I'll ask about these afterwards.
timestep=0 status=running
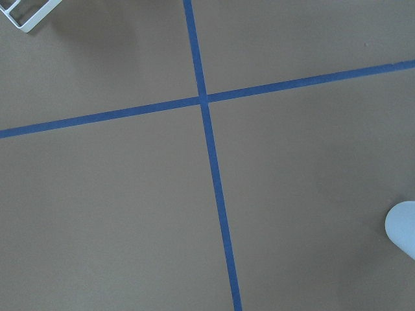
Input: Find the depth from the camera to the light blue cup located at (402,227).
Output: 32.9cm
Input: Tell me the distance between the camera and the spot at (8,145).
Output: 38.0cm
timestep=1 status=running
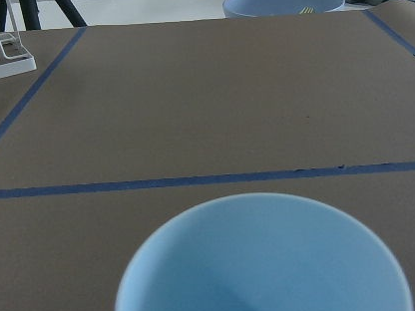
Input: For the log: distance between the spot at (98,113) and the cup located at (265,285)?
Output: 27.4cm
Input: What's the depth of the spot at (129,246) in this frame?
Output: 26.6cm
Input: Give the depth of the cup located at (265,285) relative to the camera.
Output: 18.9cm
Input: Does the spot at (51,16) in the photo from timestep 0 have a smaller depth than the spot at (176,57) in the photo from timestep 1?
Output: yep
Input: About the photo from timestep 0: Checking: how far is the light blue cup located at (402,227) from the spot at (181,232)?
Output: 25.2cm
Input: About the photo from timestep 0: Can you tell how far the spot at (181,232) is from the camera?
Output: 37.8cm
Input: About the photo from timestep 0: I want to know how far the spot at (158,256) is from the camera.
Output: 38.0cm
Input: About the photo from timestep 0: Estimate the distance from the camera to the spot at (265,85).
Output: 36.9cm
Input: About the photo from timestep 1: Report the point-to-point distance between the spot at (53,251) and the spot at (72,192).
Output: 5.5cm
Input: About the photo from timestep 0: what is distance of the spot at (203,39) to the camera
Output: 37.0cm
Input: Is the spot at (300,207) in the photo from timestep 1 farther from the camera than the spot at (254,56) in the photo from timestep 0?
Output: nope
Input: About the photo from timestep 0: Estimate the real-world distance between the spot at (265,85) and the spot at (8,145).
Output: 33.1cm
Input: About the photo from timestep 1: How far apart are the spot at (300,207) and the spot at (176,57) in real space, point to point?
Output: 38.3cm
